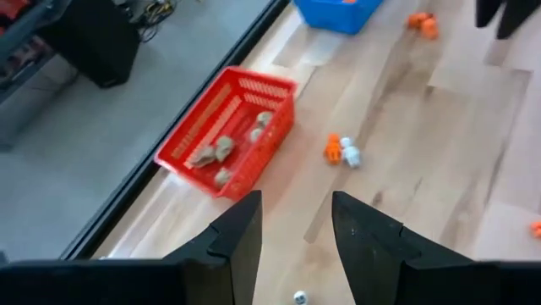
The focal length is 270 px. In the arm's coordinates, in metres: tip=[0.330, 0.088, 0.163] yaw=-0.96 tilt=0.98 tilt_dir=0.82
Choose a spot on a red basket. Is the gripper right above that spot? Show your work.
Red basket: pixel (228, 127)
Where the gripper would land: (340, 279)
Gap right in the image ~ -0.122 m
Gap up in the image ~ 0.197 m
Image right, in the arm's axes = (cos(yaw), sin(yaw)) = (cos(-0.96), sin(-0.96)) = (0.574, -0.819)
Image up, in the arm's axes = (-sin(yaw), cos(yaw)) = (0.819, 0.574)
Move = gap right * image right + gap up * image up = -0.122 * (0.574, -0.819) + 0.197 * (0.819, 0.574) = (0.091, 0.213) m
Goal = tip + move = (0.330, 0.088) + (0.091, 0.213) = (0.421, 0.301) m
Distance to move = sqrt(0.091**2 + 0.213**2) = 0.232 m
Lined up (within 0.02 m)? 0.232 >= 0.02, so no
